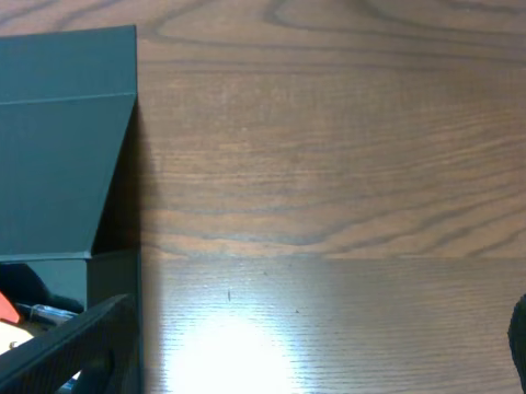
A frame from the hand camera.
Query: So is the lid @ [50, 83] left of the fingers, or right of them?
a: left b: right
Result: a
Query: Forward gap along the tool axis between gripper tips and the lid?
a: 33.3 centimetres b: 59.6 centimetres c: 18.7 centimetres d: 106.4 centimetres
Result: a
